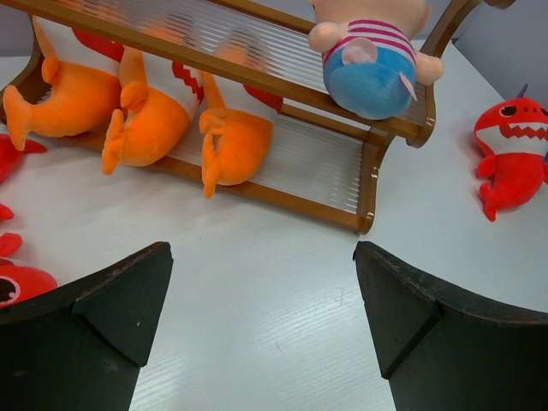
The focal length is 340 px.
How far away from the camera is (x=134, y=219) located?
0.400 m

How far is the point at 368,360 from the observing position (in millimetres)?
374

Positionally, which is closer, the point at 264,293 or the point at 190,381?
the point at 190,381

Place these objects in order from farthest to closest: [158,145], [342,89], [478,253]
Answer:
[478,253] > [158,145] > [342,89]

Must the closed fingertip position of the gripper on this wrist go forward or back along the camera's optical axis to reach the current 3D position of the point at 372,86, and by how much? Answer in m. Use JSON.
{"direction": "forward", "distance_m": 0.144}

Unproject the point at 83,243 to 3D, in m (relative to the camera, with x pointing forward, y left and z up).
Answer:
(0.372, 0.216, -0.037)

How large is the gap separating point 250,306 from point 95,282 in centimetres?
29.5

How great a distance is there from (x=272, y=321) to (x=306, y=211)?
142mm

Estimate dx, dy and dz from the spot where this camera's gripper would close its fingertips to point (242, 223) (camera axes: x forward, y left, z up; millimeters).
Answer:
(280, 37, 0)

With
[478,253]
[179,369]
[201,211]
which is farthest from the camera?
[478,253]

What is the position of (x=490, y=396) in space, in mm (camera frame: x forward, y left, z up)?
(62, -40, -35)

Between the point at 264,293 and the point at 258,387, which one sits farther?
the point at 264,293

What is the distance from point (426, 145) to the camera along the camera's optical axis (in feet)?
1.919

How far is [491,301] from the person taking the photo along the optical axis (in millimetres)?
79

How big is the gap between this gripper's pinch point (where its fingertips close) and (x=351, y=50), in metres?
0.217

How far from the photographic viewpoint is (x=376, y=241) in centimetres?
45.9

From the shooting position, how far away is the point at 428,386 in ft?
0.267

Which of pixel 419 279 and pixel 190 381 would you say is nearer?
pixel 419 279

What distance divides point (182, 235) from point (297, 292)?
0.502ft

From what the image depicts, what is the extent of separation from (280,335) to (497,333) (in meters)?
0.335

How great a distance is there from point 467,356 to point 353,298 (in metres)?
0.358

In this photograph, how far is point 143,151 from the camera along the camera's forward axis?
14.34 inches

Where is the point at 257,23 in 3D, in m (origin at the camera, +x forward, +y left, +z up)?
(0.426, 0.025, 0.239)

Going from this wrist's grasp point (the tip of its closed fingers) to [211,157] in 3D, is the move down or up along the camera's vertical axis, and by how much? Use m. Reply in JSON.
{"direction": "up", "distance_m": 0.072}

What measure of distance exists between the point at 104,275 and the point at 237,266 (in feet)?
0.982

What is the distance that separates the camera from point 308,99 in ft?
1.120

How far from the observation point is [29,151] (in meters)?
0.412
